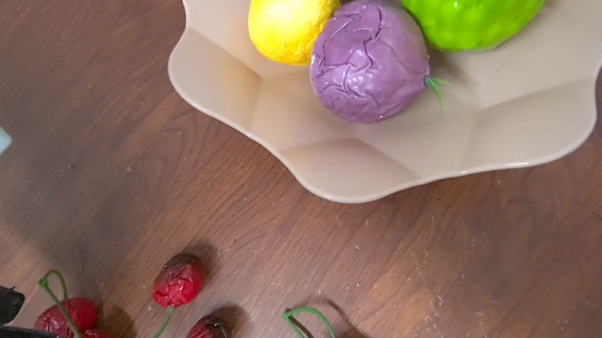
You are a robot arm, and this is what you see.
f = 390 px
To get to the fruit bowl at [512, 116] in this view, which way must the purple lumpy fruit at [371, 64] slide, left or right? right
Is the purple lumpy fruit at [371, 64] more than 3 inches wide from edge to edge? No.
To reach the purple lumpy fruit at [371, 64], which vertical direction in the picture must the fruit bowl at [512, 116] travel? up
